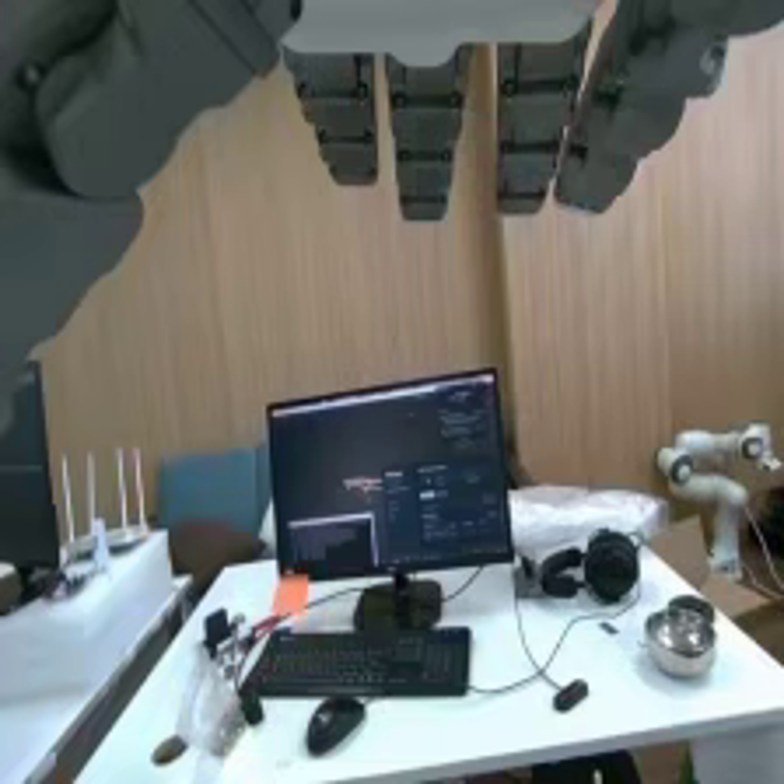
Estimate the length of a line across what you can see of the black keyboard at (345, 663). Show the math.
True size ≈ 44.3 cm
Edges: (253, 665), (466, 661)
Size in pixels = √((466 − 253)² + (665 − 661)²) = 213 px
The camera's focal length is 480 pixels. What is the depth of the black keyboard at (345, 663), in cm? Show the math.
Depth = focal length × true size / size in pixels = 480 × 44.3 / 213 = 99.8 cm
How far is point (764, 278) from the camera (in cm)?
275.8
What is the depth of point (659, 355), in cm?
267.8
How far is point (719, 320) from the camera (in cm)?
274.6
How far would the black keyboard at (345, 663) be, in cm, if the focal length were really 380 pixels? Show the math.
Depth = focal length × true size / size in pixels = 380 × 44.3 / 213 = 79.0 cm
